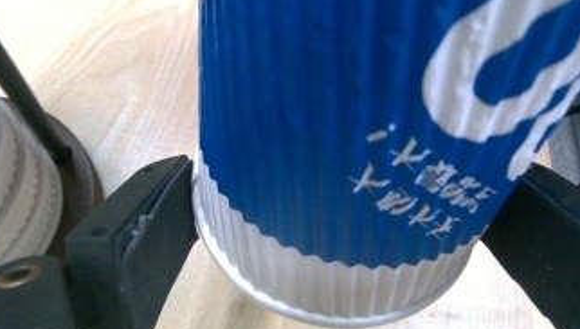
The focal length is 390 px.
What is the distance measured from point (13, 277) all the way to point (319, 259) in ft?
0.152

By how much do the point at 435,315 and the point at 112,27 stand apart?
0.216 m

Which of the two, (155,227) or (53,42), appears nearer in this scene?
(155,227)

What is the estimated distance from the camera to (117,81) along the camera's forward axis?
19.7cm

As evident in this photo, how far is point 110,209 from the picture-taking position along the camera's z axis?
0.231ft

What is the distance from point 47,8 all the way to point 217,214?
0.670 ft

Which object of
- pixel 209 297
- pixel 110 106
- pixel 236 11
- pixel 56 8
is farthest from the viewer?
pixel 56 8

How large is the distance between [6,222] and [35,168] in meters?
0.022

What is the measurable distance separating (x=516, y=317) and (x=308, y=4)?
0.608 ft

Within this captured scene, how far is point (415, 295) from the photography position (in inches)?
2.84

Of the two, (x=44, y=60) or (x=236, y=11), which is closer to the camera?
(x=236, y=11)

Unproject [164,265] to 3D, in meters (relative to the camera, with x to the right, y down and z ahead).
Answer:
(-0.024, 0.019, 0.077)

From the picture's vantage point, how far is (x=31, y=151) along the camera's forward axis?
0.134 meters

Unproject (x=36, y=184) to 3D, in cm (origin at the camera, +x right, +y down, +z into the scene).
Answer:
(-8.6, 0.7, 13.5)

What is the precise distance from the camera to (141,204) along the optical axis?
0.237ft

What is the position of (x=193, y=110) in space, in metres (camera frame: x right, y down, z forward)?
(-0.048, -0.027, 0.196)

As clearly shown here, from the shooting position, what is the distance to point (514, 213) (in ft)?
0.252

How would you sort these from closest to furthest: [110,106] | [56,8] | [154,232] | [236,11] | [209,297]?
[236,11], [154,232], [209,297], [110,106], [56,8]

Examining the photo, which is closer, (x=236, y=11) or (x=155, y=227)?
(x=236, y=11)

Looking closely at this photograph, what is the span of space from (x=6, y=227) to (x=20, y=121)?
3.6 centimetres

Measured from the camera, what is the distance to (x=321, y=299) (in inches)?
2.78

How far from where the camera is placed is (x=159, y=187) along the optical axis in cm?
7.9

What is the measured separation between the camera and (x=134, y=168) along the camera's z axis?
0.577 ft
